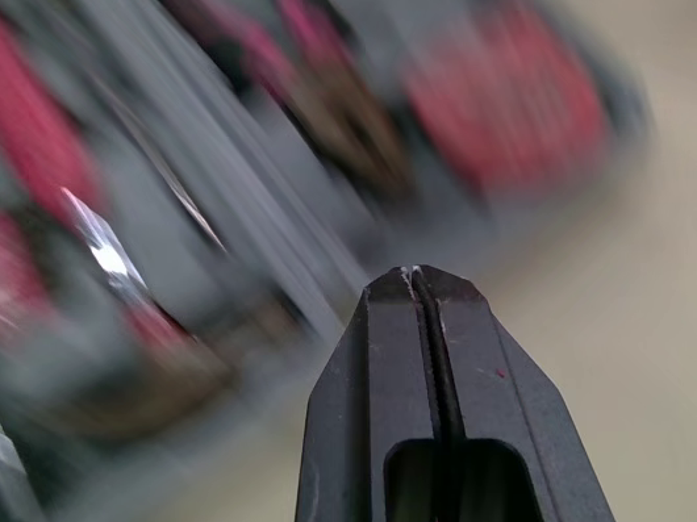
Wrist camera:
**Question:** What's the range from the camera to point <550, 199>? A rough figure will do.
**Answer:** That's 168 millimetres.

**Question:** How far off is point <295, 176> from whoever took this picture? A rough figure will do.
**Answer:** Looks like 161 millimetres.

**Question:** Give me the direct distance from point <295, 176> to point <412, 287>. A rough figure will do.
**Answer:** My estimate is 87 millimetres.

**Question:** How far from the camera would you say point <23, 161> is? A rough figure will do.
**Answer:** Depth: 167 millimetres.

